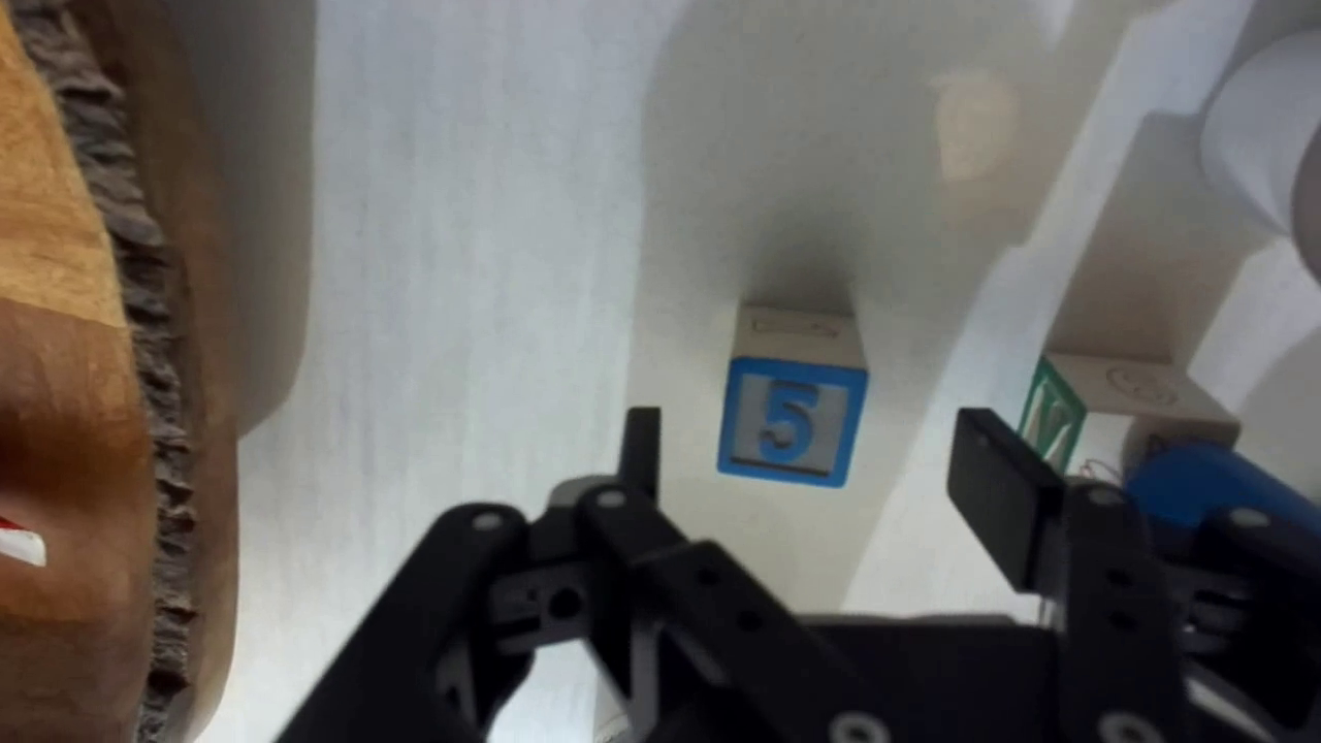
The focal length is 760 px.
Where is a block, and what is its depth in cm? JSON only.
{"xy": [796, 388], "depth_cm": 15.8}
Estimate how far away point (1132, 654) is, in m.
0.080
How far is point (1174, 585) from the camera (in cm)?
11.1
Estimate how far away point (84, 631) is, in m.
0.223
